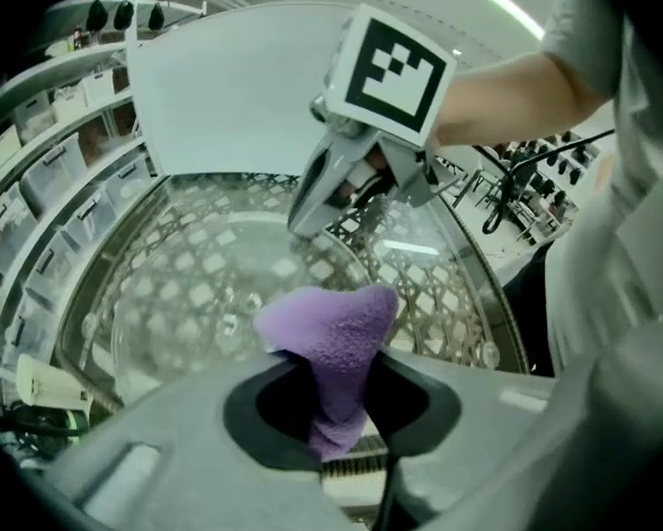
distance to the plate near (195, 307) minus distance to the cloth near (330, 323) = 0.062 m
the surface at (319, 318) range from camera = 0.076 m
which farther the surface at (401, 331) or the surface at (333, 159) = the surface at (401, 331)
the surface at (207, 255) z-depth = 0.174 m
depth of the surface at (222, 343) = 0.125 m
